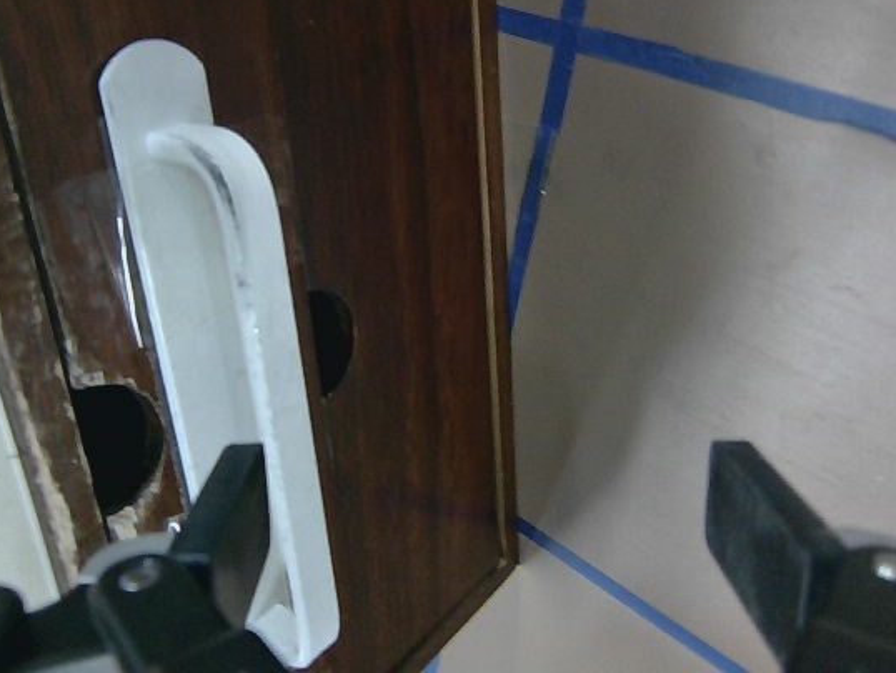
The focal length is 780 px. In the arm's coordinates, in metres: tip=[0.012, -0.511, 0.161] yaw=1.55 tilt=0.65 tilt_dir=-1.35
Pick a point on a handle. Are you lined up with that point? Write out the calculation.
Handle: pixel (195, 189)
Where the gripper would land, going straight down: (733, 252)
Offset right in the picture ~ -0.091 m
Offset up in the picture ~ 0.043 m
Picture right, in the arm's axes = (cos(yaw), sin(yaw)) = (cos(1.55), sin(1.55)) = (0.021, 1.000)
Picture up, in the arm's axes = (-sin(yaw), cos(yaw)) = (-1.000, 0.021)
Move = offset right * picture right + offset up * picture up = -0.091 * (0.021, 1.000) + 0.043 * (-1.000, 0.021) = (-0.045, -0.090) m
New position = tip + move = (0.012, -0.511) + (-0.045, -0.090) = (-0.033, -0.601) m
Length of the move = sqrt((-0.045)**2 + (-0.090)**2) = 0.101 m
Lined up (within 0.02 m)? 0.101 >= 0.02, so no
